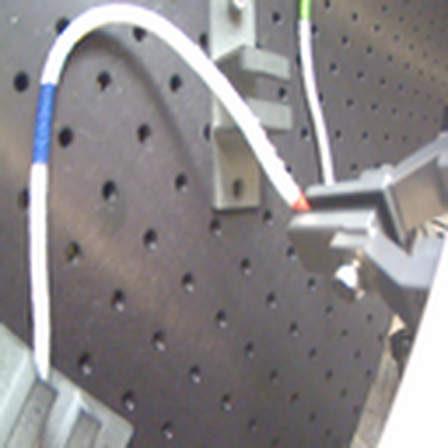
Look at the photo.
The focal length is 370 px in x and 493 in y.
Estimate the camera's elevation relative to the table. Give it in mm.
around 143 mm

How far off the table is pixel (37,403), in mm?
around 27 mm

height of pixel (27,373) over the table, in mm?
around 17 mm

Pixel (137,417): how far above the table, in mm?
around 0 mm

